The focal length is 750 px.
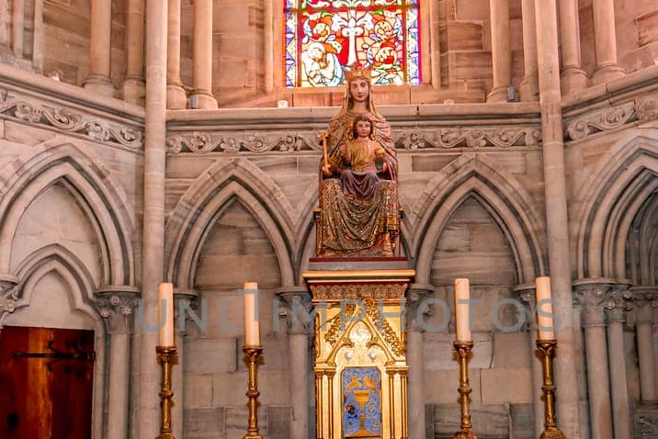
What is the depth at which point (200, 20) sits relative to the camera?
8.73 metres

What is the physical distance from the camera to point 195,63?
28.2ft

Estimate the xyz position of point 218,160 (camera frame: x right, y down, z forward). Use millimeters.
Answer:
(-1125, -576, 7804)

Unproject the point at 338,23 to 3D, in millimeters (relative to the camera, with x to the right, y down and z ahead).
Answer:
(121, -2290, 9276)

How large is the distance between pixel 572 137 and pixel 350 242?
3.24 metres

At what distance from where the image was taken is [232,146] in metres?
7.83

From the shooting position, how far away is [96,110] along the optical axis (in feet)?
24.7

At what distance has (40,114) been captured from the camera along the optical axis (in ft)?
23.3

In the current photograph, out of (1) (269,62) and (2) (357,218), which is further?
(1) (269,62)

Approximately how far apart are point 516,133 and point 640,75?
49.8 inches

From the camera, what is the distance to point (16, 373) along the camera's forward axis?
6.79 m

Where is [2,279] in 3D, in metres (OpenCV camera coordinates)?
(-2.82, 0.54, 6.54)

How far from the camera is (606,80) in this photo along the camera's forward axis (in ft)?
25.2

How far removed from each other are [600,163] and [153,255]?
4391 millimetres

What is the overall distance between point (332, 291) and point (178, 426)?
3.15 meters

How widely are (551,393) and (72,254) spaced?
15.3 ft

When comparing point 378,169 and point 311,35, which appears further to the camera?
point 311,35

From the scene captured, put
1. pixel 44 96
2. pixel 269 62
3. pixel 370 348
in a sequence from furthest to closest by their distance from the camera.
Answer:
pixel 269 62
pixel 44 96
pixel 370 348

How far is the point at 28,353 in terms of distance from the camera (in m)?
6.93

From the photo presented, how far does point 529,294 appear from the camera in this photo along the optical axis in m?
7.41

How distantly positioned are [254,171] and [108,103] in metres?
1.53

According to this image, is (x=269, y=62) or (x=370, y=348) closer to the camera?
(x=370, y=348)

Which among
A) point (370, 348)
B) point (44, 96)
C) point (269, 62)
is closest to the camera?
point (370, 348)
